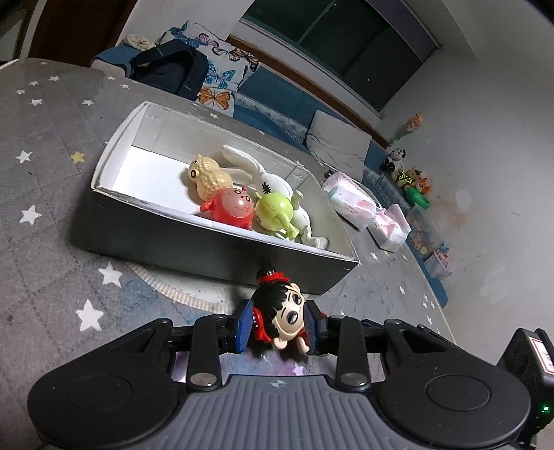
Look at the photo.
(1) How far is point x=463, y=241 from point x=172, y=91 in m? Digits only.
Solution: 2.35
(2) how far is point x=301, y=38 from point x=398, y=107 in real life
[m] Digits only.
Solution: 1.40
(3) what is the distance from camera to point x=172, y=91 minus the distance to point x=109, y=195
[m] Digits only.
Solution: 0.87
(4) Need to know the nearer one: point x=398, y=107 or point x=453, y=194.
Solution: point x=453, y=194
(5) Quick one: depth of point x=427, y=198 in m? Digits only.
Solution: 2.15
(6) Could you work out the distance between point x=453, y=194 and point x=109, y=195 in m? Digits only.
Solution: 2.50
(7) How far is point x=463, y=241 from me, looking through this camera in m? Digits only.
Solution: 1.79
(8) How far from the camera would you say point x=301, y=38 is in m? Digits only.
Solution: 2.01
